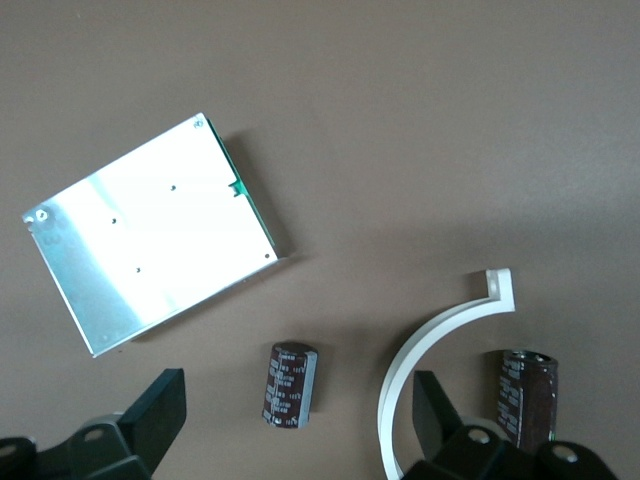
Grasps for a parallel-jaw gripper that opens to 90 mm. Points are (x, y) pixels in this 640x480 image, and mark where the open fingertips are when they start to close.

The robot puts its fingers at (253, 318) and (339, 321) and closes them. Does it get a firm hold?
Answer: No

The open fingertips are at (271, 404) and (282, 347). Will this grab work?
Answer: No

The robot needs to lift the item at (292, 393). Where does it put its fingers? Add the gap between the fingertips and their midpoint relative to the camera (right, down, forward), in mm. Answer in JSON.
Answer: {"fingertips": [[254, 372], [332, 385]], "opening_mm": 52, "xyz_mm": [-20, 89, 256]}

